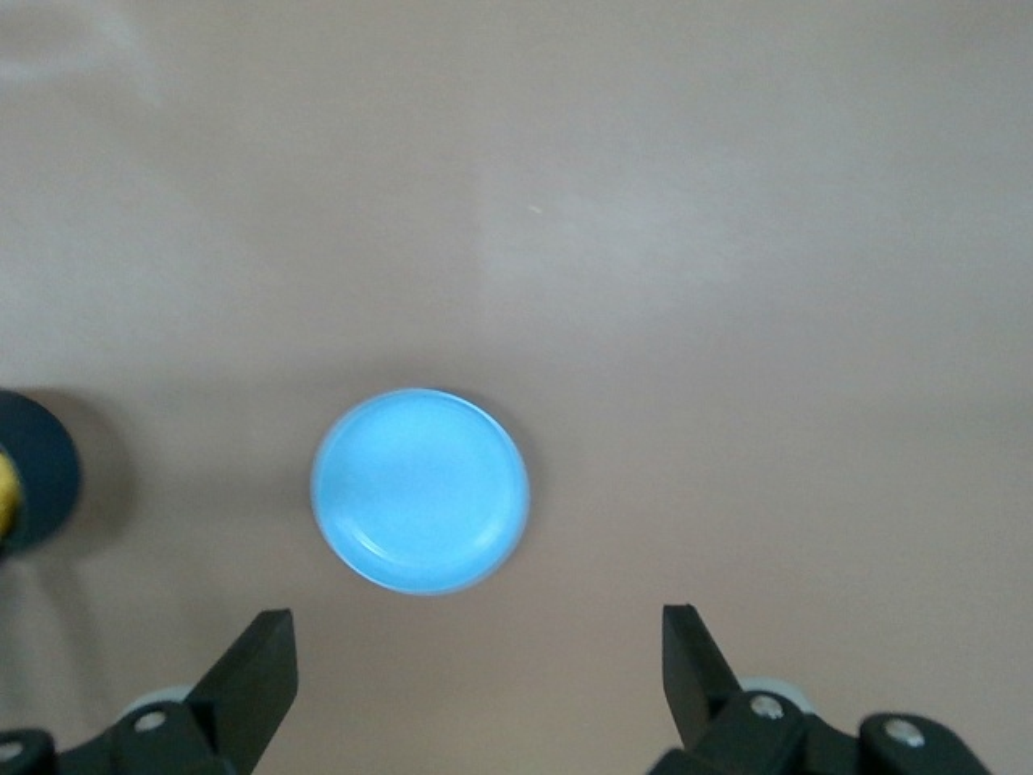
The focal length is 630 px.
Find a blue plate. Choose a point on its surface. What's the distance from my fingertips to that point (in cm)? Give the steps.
Where the fingertips would meet: at (479, 617), depth ≈ 16.4 cm
Blue plate: at (422, 493), depth ≈ 59.9 cm
Forward = object depth - fingertip depth = 59.9 - 16.4 = 43.5 cm
Right of the fingertips ≈ -8.3 cm
Down from the fingertips ≈ 3.9 cm
Straight-line distance = sqrt(forward^2 + right^2 + down^2) = sqrt(43.5^2 + (-8.3)^2 + 3.9^2) = 44.5 cm
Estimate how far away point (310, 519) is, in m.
0.611
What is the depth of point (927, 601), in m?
0.638
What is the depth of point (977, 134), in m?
0.571
